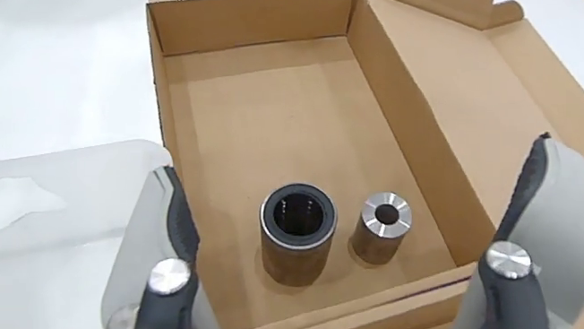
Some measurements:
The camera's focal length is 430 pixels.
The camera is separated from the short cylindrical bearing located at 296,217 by 30.8 cm.
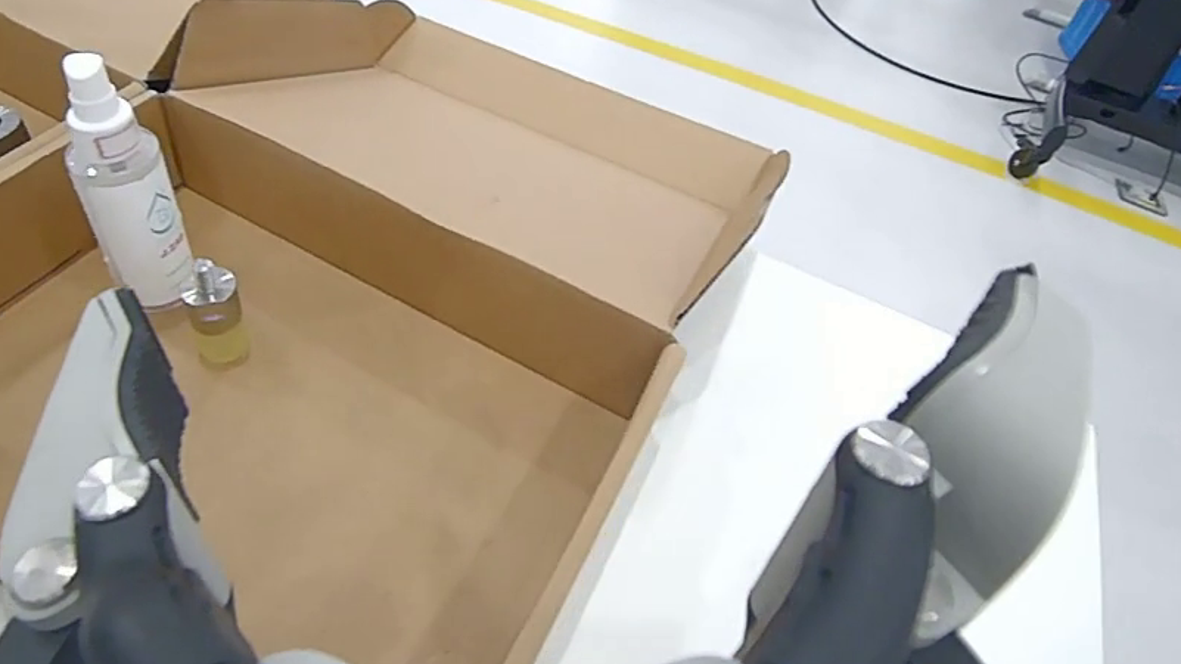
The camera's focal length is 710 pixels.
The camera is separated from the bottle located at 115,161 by 31.5 cm.
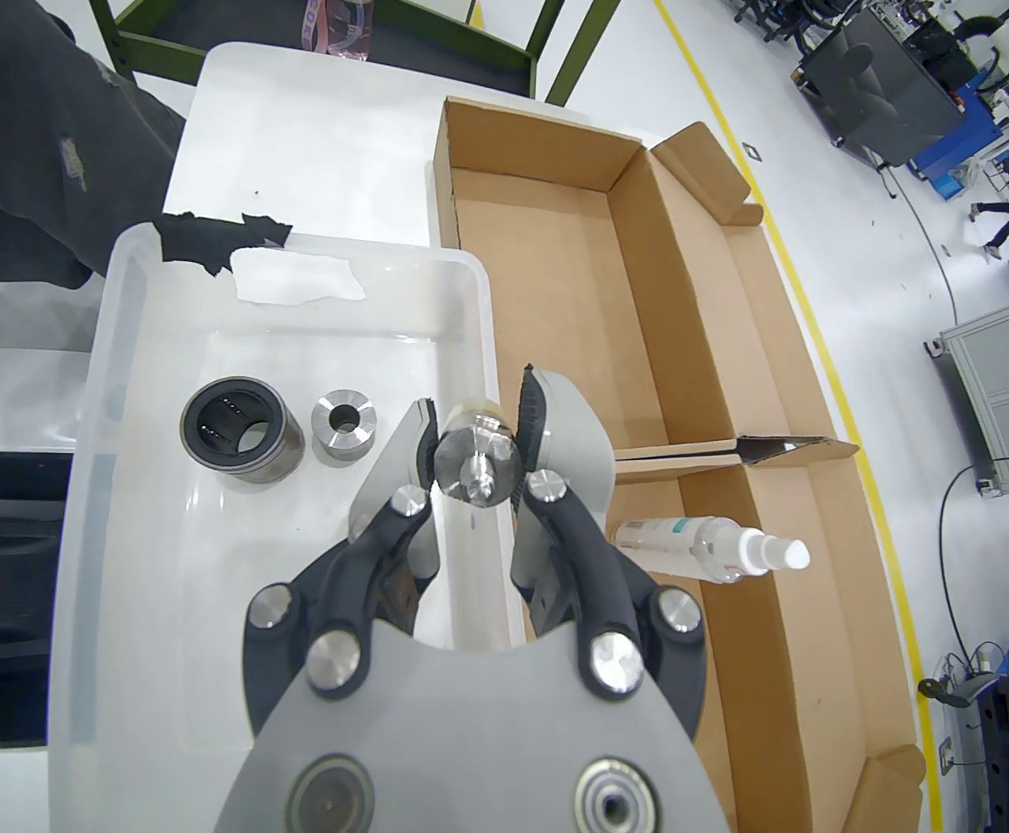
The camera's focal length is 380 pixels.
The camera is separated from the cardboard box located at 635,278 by 39.6 cm.
